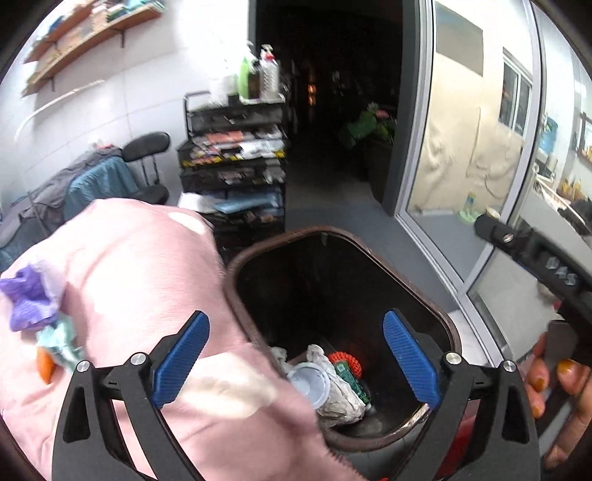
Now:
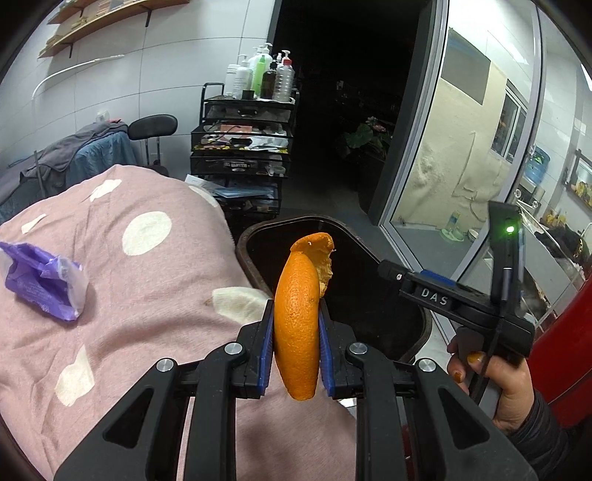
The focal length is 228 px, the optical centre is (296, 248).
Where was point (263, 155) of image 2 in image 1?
[259, 161]
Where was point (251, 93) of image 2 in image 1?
[236, 97]
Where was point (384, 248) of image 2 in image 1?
[403, 240]
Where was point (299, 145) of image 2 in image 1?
[302, 141]
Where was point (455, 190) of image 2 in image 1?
[468, 169]
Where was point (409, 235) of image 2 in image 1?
[427, 223]
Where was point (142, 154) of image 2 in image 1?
[140, 175]
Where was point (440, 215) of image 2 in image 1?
[456, 198]
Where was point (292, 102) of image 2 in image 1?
[282, 99]
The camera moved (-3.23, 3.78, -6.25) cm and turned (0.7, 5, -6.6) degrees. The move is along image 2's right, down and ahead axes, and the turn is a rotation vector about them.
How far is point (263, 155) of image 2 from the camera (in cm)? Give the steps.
Same point in image 1: (259, 161)
Lens distortion: too large to triangulate
Depth ≈ 69.2 cm
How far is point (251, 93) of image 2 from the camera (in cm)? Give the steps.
Same point in image 1: (236, 97)
Lens distortion: too large to triangulate
Depth ≈ 69.0 cm
